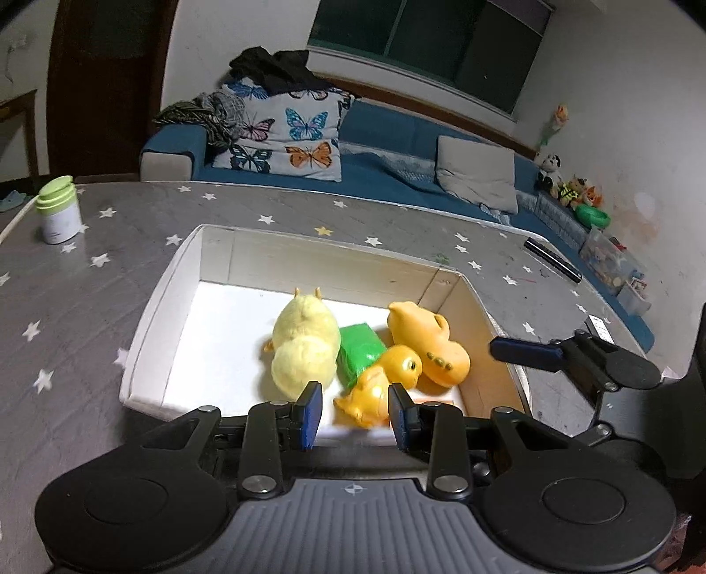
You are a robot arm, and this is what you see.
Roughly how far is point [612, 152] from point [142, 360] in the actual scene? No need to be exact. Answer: about 2.6 metres
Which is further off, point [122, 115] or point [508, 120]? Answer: point [508, 120]
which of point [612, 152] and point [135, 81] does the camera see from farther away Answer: point [612, 152]
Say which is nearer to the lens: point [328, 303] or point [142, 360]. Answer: point [142, 360]
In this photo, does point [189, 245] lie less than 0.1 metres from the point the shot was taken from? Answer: no
